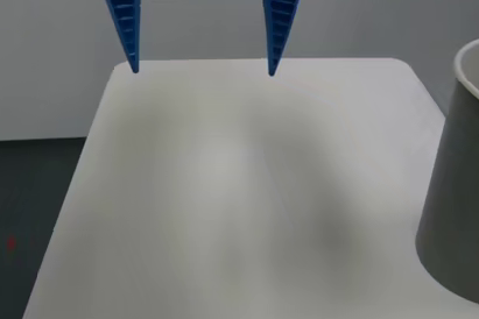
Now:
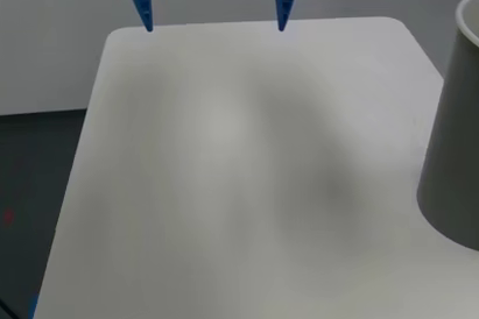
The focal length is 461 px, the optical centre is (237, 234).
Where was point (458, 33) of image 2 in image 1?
[456, 81]
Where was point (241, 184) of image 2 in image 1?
[234, 226]
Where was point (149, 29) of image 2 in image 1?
[135, 70]
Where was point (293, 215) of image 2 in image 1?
[286, 260]
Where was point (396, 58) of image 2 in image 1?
[397, 100]
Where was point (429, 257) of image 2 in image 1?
[427, 309]
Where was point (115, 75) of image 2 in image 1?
[113, 110]
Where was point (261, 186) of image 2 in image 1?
[255, 229]
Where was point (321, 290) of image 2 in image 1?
out of view
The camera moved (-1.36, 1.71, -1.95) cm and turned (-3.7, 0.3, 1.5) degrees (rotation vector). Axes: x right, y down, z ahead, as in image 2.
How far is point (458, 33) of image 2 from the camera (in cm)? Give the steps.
Match in image 1: (456, 81)
Lens distortion: small
Corrected for the turn = (456, 81) rotated by (3.7, -0.3, -1.5) degrees = (454, 42)
Shift in y = 42 - 33 = 9 px, too small to triangulate
Depth by eye ~ 42.4 cm
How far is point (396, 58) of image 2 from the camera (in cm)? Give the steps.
Match in image 1: (397, 100)
Lens distortion: small
Corrected for the turn = (397, 100) rotated by (3.7, -0.3, -1.5) degrees = (394, 63)
Shift in y = 63 - 58 = 5 px, too small to triangulate
Depth by eye ~ 83.9 cm
